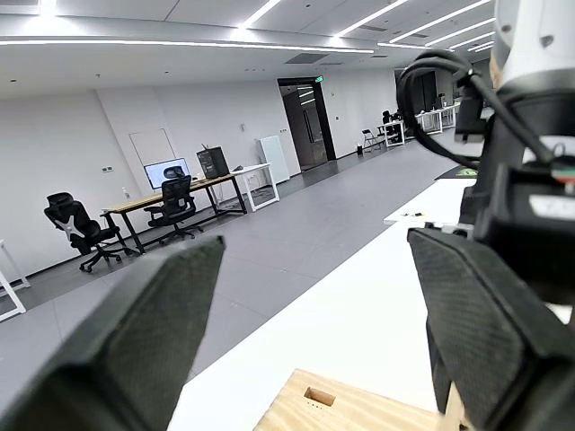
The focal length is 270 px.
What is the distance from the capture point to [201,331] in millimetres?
81

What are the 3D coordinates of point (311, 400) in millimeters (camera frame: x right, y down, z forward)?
(9, 172, 273)

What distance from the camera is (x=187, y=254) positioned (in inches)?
2.90

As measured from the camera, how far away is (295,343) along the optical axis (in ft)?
1.347

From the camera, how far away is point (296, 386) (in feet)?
0.967

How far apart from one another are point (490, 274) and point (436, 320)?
27 mm

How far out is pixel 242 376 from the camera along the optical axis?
0.374 meters

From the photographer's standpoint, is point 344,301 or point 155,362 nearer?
point 155,362

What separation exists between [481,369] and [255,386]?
1.170 feet

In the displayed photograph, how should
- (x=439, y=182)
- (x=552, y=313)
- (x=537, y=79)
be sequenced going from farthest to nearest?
1. (x=439, y=182)
2. (x=537, y=79)
3. (x=552, y=313)

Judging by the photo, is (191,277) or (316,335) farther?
(316,335)

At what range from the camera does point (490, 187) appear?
13.1 cm

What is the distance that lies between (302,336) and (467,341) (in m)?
0.384

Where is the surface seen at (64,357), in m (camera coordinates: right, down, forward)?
(-0.041, 0.022, 0.047)

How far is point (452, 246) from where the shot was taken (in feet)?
0.235

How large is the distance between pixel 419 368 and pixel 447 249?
31.9 centimetres

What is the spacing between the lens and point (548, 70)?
4.84 inches

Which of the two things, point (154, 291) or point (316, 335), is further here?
point (316, 335)

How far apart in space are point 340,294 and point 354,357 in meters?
0.145

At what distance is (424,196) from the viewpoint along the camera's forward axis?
84.1 centimetres

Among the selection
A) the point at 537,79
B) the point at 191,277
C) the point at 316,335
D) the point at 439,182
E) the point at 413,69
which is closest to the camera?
the point at 191,277

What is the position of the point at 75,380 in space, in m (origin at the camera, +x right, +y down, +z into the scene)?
(-0.039, 0.026, 0.046)

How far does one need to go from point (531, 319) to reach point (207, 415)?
38.3cm
